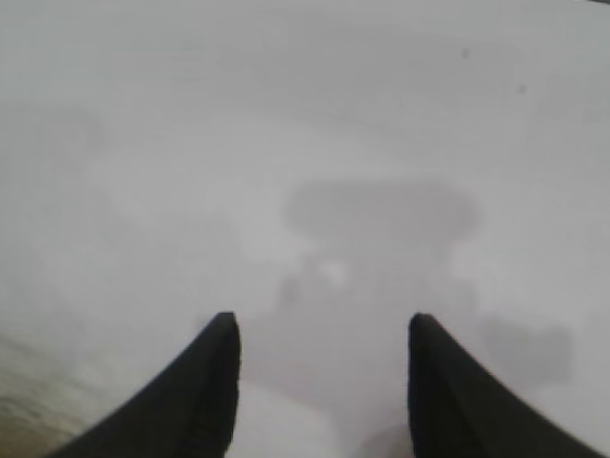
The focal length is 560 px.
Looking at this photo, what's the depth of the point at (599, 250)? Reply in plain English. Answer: Along the camera's viewing axis, the point at (599, 250) is 263 millimeters out.
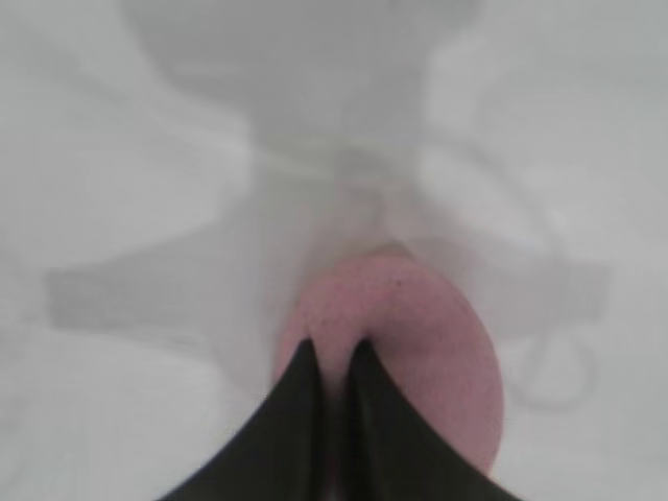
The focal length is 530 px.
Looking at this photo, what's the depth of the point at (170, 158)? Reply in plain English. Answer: Along the camera's viewing axis, the point at (170, 158) is 154 millimeters out.
